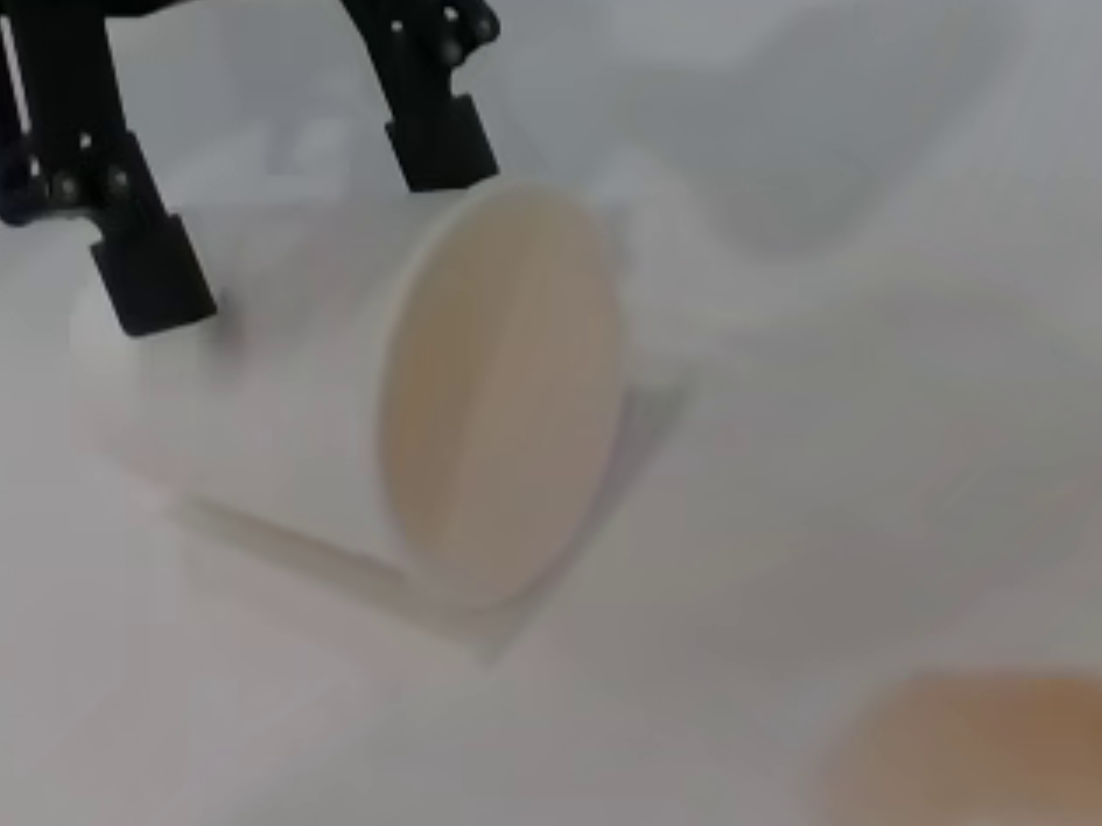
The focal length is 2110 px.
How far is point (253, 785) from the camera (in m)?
0.35
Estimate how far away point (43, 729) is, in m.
0.37
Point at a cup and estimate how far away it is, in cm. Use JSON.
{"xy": [397, 393], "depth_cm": 33.6}
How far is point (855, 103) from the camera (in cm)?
47.2
